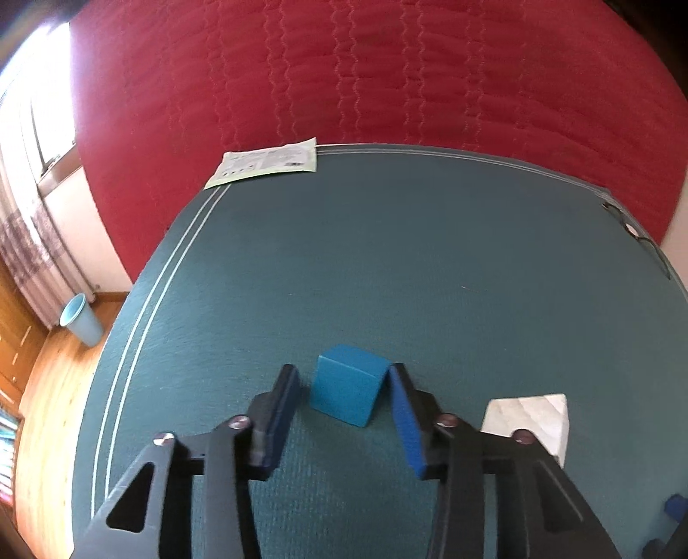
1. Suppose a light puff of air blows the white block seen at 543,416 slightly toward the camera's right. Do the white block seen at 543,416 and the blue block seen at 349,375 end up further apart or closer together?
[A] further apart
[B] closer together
[A]
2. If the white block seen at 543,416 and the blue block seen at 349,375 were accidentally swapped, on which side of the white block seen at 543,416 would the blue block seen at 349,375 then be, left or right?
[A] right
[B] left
[A]
